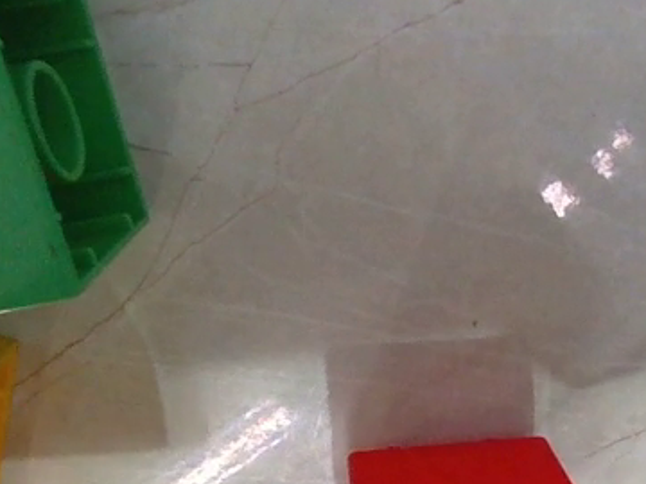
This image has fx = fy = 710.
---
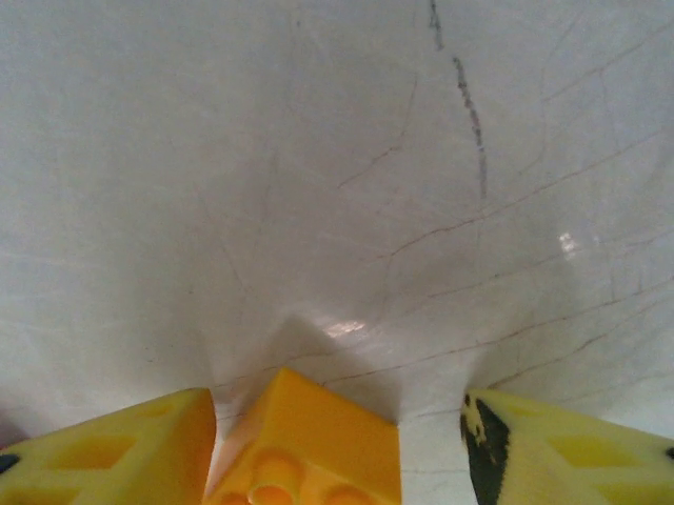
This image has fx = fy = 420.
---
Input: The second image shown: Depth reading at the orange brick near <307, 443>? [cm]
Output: I'd estimate 7.8 centimeters.
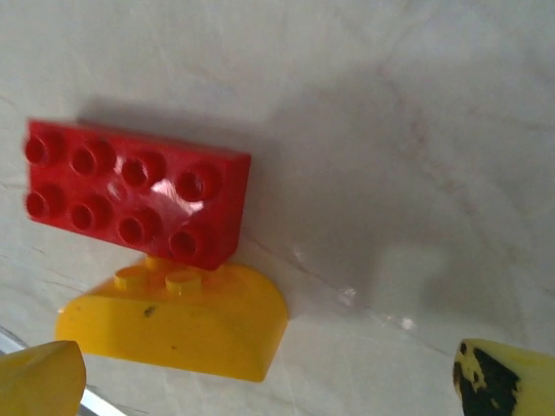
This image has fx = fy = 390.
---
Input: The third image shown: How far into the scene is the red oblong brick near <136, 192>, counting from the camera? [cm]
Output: Roughly 10.4 centimeters.
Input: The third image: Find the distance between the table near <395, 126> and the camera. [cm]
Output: It's roughly 10.4 centimeters from the lens.
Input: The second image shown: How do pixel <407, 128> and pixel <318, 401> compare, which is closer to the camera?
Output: Pixel <407, 128> is the nearer one.
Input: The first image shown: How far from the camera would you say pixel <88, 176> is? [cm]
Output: About 9.5 centimeters from the camera.
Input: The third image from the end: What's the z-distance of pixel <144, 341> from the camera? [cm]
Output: About 10.6 centimeters from the camera.
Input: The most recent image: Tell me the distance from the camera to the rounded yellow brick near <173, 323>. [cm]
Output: I'd say 9.8 centimeters.
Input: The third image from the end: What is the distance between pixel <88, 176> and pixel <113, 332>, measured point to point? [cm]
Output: Looks like 2.4 centimeters.
